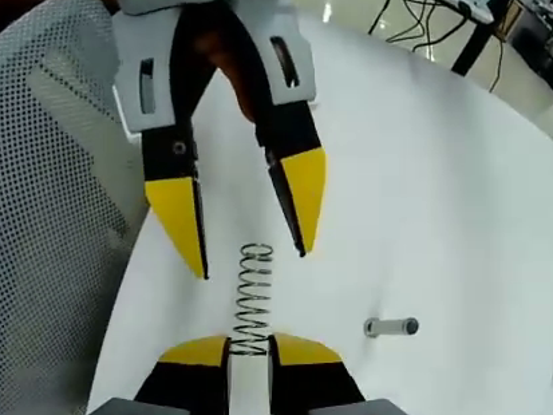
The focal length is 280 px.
the spring near (255, 297) further than 50 cm from cam
(Y/N) N
what's the real distance pixel (244, 36) to pixel (192, 198) 7.7 cm
Pixel (192, 198) and pixel (174, 292): which of them is farther from the lens? pixel (174, 292)
